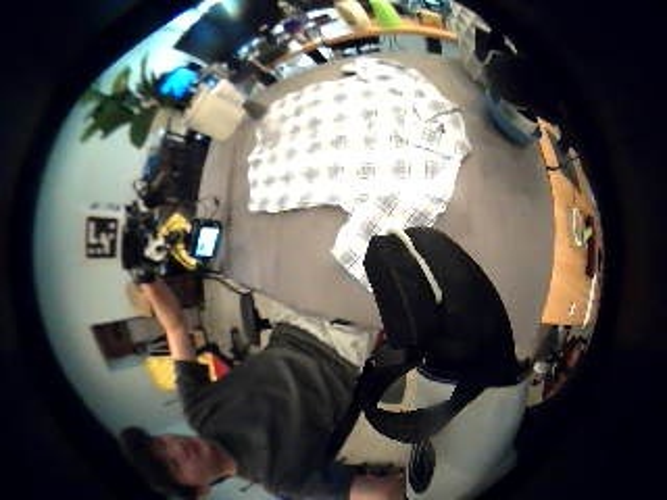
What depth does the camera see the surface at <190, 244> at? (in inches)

~16.9 inches

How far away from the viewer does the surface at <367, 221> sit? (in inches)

~10.1 inches

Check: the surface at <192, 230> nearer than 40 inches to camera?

yes

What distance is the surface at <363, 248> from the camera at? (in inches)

~10.4 inches

